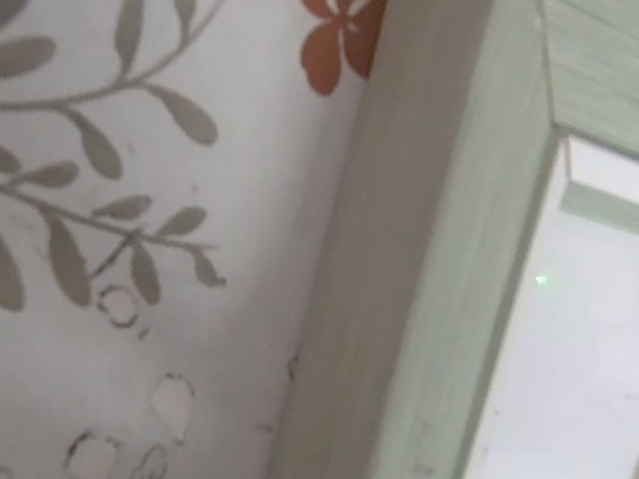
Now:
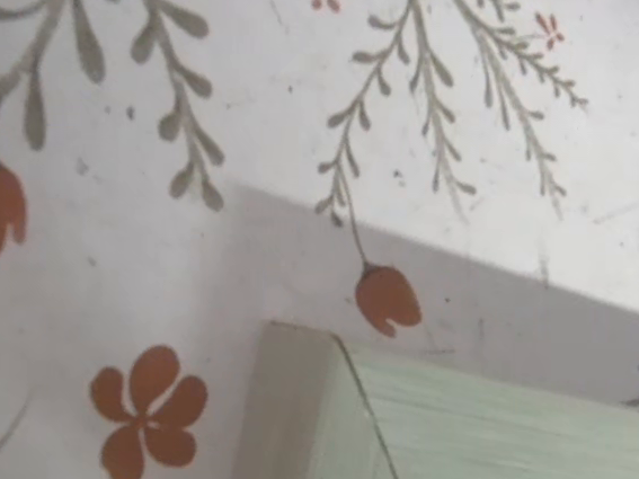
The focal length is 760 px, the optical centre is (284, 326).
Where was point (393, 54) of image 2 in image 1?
out of view
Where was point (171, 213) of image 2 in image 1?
out of view
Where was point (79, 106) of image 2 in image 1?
out of view
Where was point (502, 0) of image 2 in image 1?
out of view
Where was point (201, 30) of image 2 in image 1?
out of view
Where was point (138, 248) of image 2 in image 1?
out of view
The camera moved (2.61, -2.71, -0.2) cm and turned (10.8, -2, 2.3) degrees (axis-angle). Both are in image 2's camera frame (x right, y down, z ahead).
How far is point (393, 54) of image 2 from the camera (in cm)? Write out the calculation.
Match in image 1: out of view, so can't triangulate
Estimated depth ~ 10.0 cm
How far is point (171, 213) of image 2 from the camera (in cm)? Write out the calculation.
Match in image 1: out of view, so can't triangulate
Estimated depth ~ 9.1 cm
